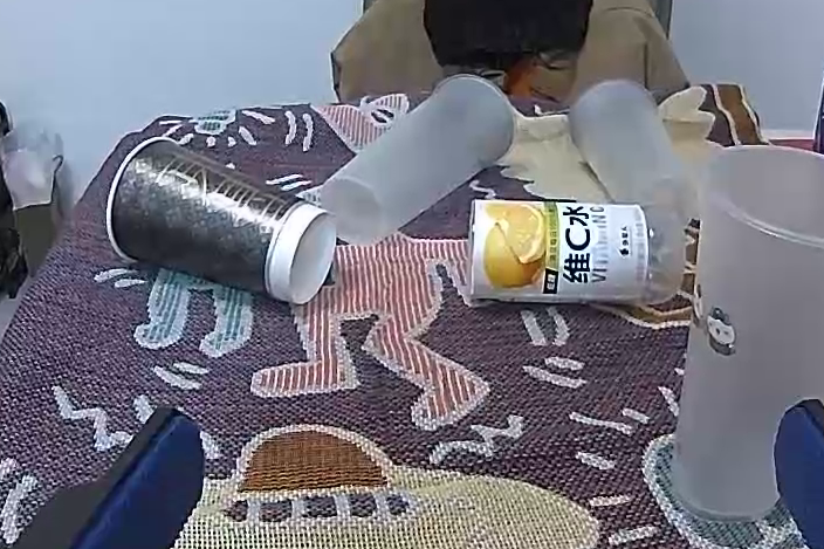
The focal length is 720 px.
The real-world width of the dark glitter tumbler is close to 6.9cm.
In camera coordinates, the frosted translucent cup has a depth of 23.2cm.
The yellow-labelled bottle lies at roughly 41.6cm from the camera.
